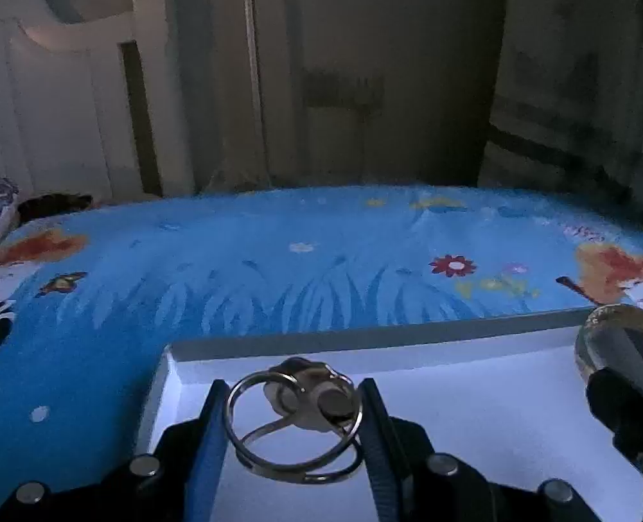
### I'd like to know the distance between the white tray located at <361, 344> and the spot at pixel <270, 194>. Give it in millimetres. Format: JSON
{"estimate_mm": 265}

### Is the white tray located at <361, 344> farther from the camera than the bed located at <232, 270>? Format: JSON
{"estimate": false}

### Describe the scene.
A black gripper is positioned around a shiny metal object with round loops, above a shallow tray with a white inside and grey edges. The tray rests on a blue printed cloth with flowers and cartoon-like figures. The background is dim, with pale furniture on the left.

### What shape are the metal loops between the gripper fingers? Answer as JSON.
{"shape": "round"}

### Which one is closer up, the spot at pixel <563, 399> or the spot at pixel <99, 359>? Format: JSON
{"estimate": "spot at pixel <563, 399>"}

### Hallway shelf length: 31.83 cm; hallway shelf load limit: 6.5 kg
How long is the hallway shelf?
The hallway shelf is 31.83 cm long.

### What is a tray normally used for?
A tray is normally used for holding or carrying things.

